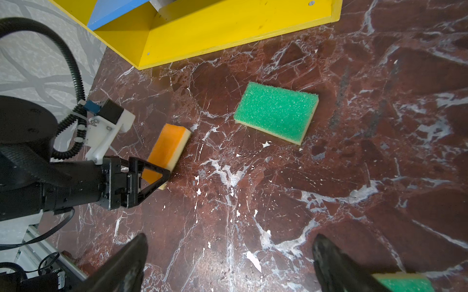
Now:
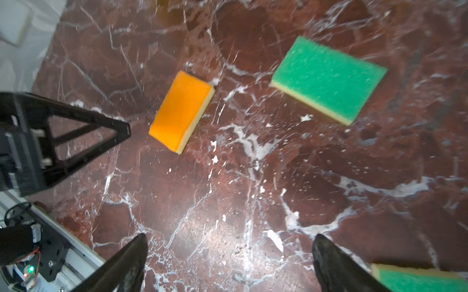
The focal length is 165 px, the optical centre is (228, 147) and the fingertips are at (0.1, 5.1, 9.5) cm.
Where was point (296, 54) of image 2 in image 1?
[249, 95]
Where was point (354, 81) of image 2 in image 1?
[294, 109]
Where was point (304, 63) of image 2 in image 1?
[255, 101]
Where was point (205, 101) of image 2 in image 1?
[180, 141]
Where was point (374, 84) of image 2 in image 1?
[311, 108]
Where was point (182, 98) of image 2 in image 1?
[166, 143]
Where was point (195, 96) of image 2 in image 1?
[174, 140]
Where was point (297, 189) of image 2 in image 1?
[267, 208]
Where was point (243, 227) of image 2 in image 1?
[225, 252]
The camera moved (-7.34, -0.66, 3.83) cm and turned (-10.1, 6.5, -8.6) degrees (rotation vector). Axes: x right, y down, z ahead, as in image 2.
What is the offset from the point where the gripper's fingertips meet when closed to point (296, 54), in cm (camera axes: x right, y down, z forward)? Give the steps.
In image 1: (249, 95)
Lens distortion: small
With the camera's turn undone = (249, 95) rotated by (10.1, -6.5, 8.6) degrees = (241, 64)
Disparity in x = 241 − 296 = -55 px
Pixels from centre = 241 − 228 = 13 px
Depth = (focal length × move right − pixels from centre × move ahead) ÷ disparity = (165 × (-7.34) − 13 × 3.83) ÷ (-55) = (-1211.1 − 49.79) ÷ (-55) = -1260.89 ÷ (-55) = 22.9 cm
Right of the camera ≈ 9.5 cm
Down from the camera ≈ -12.0 cm
Offset = (right, down, depth) − fingertips = (9.5, -12.0, 22.9) − (0.1, 5.1, 9.5) = (9.4, -17.1, 13.4) cm
Would closing now pinch that exact spot? no
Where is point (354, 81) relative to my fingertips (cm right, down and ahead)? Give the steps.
In image 1: (294, 109)
Lens distortion: small
With the camera's turn undone = (294, 109) rotated by (10.1, -6.5, 8.6) degrees = (283, 88)
Disparity in x = 283 − 354 = -71 px
Pixels from centre = 283 − 228 = 55 px
Depth = (focal length × move right − pixels from centre × move ahead) ÷ disparity = (165 × (-7.34) − 55 × 3.83) ÷ (-71) = (-1211.1 − 210.65) ÷ (-71) = -1421.75 ÷ (-71) = 20.0 cm
Right of the camera ≈ 15.3 cm
Down from the camera ≈ -7.5 cm
Offset = (right, down, depth) − fingertips = (15.3, -7.5, 20.0) − (0.1, 5.1, 9.5) = (15.2, -12.6, 10.5) cm
Would closing now pinch that exact spot? no
